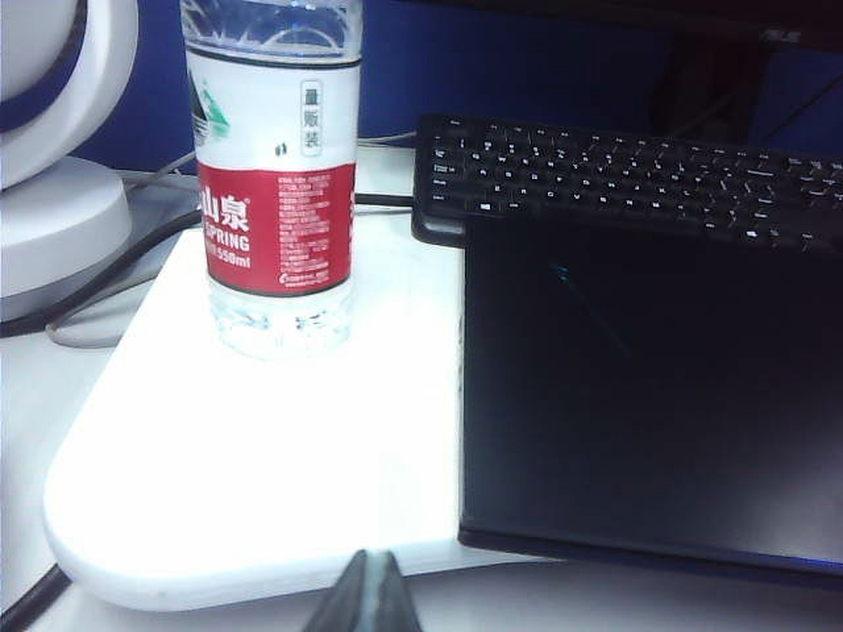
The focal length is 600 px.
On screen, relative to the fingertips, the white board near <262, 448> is higher.
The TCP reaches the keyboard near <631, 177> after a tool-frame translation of 151 millimetres right, 43 millimetres down and 371 millimetres forward.
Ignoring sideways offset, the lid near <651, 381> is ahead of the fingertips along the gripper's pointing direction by 148 millimetres.
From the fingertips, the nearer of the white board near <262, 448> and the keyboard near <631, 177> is the white board.
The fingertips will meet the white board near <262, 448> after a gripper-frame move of 54 millimetres left, 69 millimetres down and 103 millimetres forward.
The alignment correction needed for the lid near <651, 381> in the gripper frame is 101 millimetres right and 69 millimetres down.
